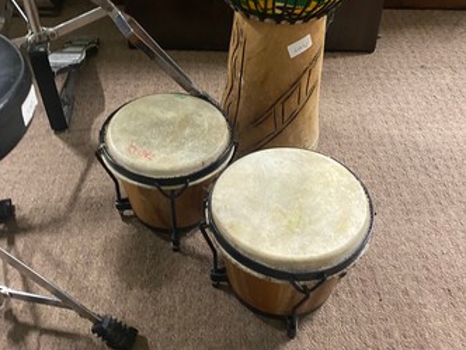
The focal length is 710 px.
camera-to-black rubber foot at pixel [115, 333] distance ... 93cm.
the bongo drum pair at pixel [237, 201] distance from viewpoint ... 88cm.
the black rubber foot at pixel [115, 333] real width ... 3cm.
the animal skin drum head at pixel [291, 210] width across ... 20cm.
